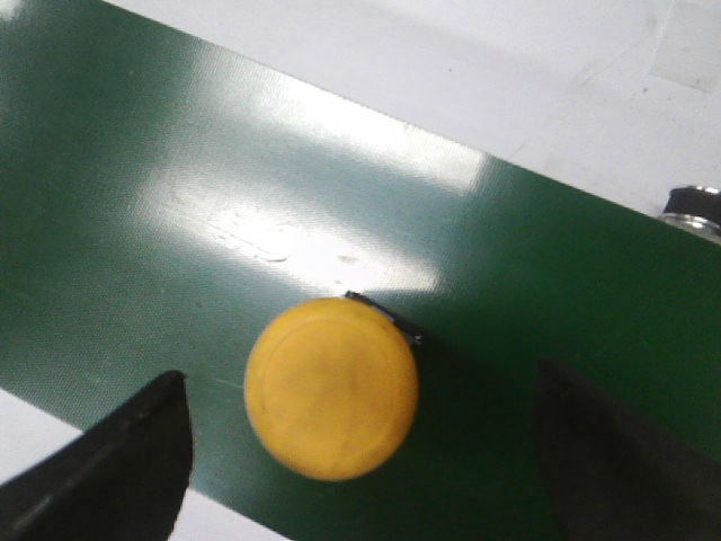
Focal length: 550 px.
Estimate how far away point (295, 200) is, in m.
0.201
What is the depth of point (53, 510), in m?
0.068
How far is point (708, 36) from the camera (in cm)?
26.7
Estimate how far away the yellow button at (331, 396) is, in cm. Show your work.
Real size ≈ 3.9 cm
Edges: (331, 299), (331, 479)
Size in pixels = 479 − 299 = 180 px
Depth = focal length × real size ÷ size in pixels = 550 × 3.9 ÷ 180 = 11.9 cm
